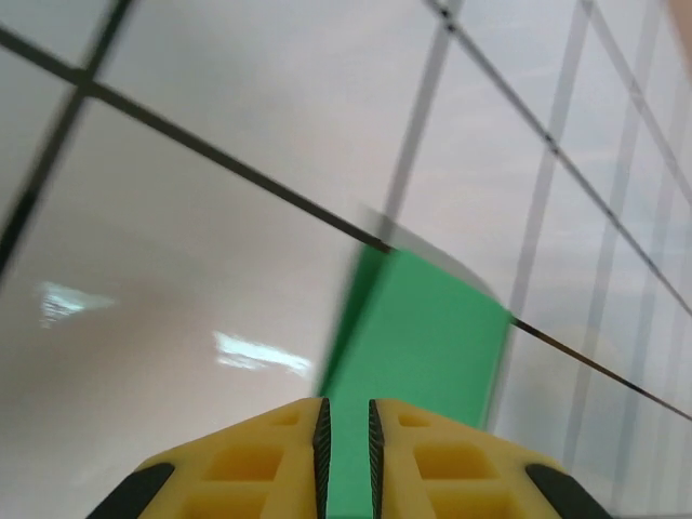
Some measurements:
Left of the end effector or right of it, where's the green paper at pixel (433, 335)?
Right
How far must I push the gripper forward so the fingertips line up with the green paper at pixel (433, 335)?
Approx. 7.4cm
